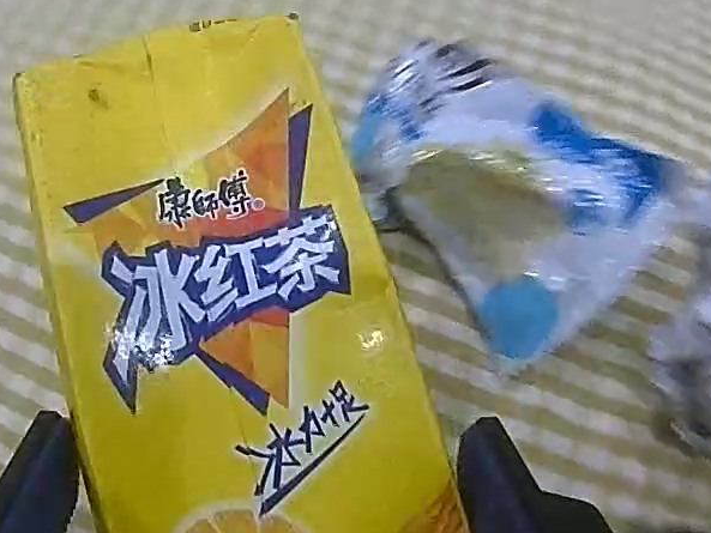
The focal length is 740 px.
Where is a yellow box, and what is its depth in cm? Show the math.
Position in the image: (267, 476)
Edge pixels: (82, 454), (413, 358)
Apparent span = sqrt((413 - 82)^2 + (454 - 358)^2) = 345 px
Physical span: about 5.6 cm
Depth = focal length * physical span / apparent span = 740 * 5.6 / 345 = 12.0 cm
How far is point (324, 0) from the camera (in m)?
0.239
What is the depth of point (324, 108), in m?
0.133
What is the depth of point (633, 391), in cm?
17.3
